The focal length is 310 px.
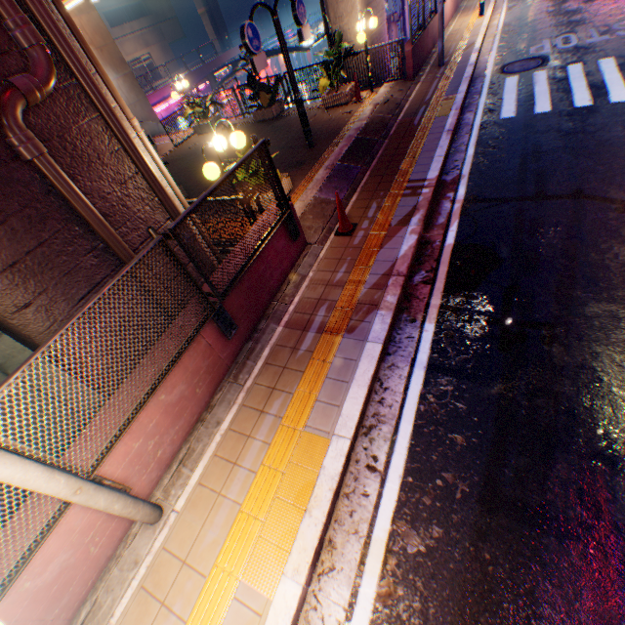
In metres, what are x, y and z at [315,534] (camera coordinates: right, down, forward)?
(0.03, 2.19, 3.07)

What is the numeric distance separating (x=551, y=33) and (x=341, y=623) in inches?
708

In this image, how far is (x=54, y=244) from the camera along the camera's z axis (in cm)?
389

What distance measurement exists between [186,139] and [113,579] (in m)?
16.4

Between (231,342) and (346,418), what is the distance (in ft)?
6.78

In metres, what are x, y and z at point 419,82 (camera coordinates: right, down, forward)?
(3.94, -8.48, 11.52)

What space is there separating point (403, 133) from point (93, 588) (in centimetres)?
1092

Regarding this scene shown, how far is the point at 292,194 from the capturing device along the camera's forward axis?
7867mm

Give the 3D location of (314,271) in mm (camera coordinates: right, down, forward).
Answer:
(46, -757, 5836)

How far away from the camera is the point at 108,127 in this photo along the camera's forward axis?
411 centimetres

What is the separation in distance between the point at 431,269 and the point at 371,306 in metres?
1.34

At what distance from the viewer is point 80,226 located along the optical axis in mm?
4117

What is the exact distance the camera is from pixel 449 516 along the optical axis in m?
3.04

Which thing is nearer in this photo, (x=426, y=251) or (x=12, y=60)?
(x=12, y=60)

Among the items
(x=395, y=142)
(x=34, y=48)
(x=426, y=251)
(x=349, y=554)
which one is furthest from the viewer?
(x=395, y=142)

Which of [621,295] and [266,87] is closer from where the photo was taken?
[621,295]

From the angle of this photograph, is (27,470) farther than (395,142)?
No

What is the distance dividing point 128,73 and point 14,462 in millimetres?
26695

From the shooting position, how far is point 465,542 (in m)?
2.88

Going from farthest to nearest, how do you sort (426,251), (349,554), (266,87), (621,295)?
(266,87), (426,251), (621,295), (349,554)

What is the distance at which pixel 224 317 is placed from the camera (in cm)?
442

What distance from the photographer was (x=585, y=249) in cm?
468

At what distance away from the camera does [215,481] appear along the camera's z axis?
3.72 m
